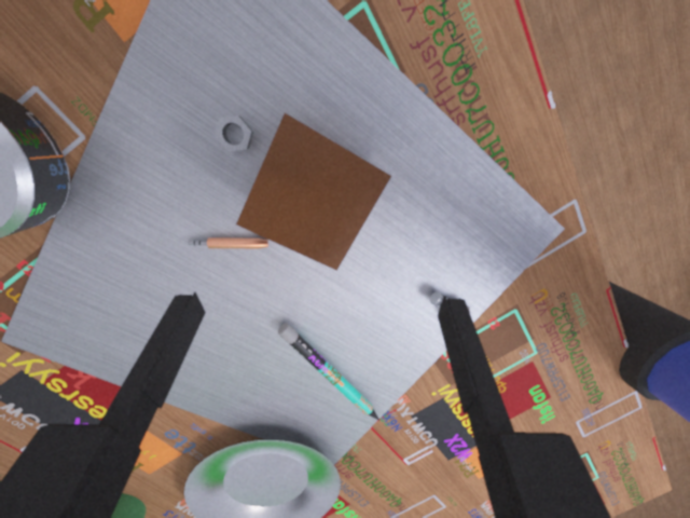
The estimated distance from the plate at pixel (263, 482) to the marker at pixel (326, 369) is 16.9 centimetres.
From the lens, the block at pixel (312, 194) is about 15.2 centimetres away.
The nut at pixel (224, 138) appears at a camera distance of 18.4 centimetres.
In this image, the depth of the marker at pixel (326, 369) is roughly 25.8 centimetres.
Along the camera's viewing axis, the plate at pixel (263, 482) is 31.6 centimetres out.
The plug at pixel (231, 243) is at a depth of 21.0 centimetres.
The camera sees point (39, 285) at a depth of 21.4 centimetres.
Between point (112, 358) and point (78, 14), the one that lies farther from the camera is point (112, 358).
